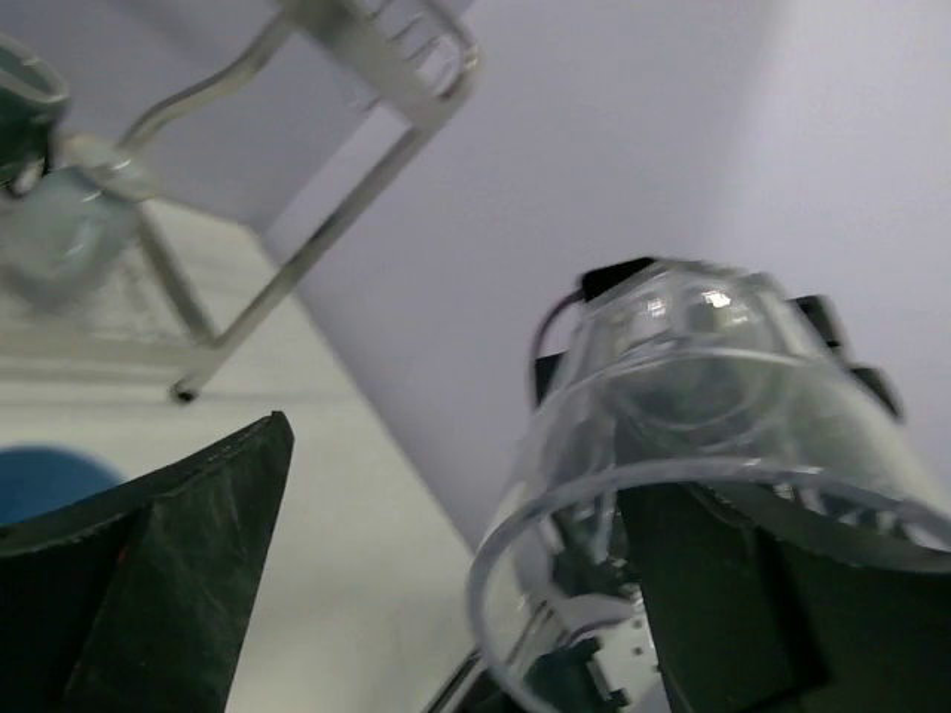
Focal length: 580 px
Question: Would the gripper still be short of the blue mug after advancing 8 cm in the direction it points? Write 1 for yes and 0 for no.
Answer: 0

Question: Is the blue mug on the gripper's right or left side?
Answer: Left

